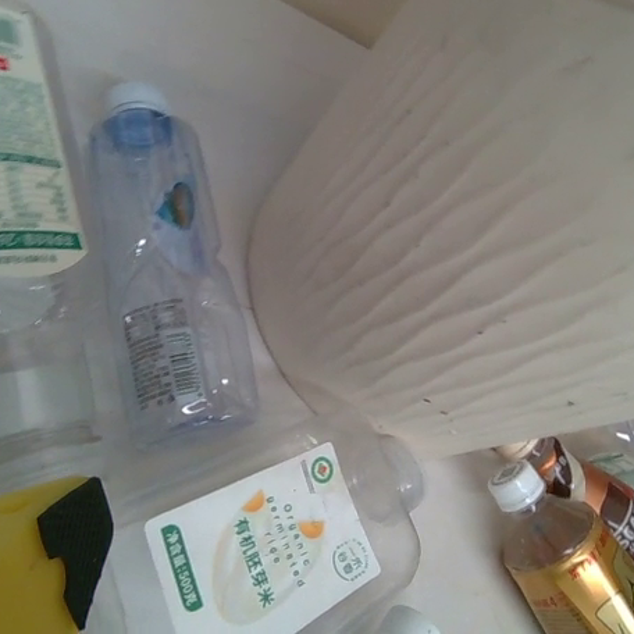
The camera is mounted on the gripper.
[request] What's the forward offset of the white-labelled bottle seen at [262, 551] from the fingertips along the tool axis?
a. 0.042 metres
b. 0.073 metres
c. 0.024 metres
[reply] b
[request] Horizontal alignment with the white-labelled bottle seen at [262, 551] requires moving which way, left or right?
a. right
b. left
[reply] b
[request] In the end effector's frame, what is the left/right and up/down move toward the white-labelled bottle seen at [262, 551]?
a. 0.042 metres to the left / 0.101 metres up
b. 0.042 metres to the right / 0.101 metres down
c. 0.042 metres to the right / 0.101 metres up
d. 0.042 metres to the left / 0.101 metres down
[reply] d
